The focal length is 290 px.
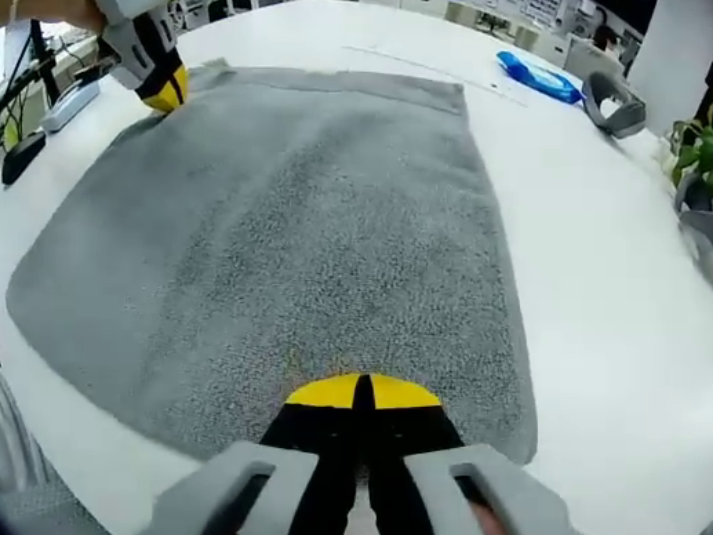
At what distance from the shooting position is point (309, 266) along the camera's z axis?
15.1 cm

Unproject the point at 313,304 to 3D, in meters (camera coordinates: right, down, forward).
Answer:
(-0.021, 0.018, 0.140)

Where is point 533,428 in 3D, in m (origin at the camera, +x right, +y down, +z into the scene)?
(0.091, 0.085, 0.114)

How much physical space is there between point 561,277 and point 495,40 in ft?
2.829

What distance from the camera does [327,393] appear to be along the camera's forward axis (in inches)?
3.60

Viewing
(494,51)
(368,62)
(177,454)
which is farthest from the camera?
(494,51)

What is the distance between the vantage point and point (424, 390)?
9.6 centimetres

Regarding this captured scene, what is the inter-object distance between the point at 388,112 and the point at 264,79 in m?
0.151

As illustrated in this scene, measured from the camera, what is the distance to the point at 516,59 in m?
0.382

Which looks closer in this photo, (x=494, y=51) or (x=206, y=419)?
(x=206, y=419)

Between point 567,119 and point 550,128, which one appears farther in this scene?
point 567,119

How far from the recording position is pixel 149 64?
5.98 inches

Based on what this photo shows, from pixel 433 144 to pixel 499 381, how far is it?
0.622 ft

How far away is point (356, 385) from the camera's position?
9.7cm

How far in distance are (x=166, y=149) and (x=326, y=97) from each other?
0.524 feet

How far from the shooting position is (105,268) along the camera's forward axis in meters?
0.134

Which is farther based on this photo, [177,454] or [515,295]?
[515,295]

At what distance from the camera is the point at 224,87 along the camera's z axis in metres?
0.250

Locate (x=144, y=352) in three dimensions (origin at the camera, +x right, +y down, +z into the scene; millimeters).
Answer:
(-108, 46, 115)

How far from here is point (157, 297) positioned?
0.432 ft

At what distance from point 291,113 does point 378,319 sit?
0.197 metres

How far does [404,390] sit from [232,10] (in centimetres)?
306.6

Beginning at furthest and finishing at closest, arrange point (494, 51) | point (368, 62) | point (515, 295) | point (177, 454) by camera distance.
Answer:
1. point (494, 51)
2. point (368, 62)
3. point (515, 295)
4. point (177, 454)
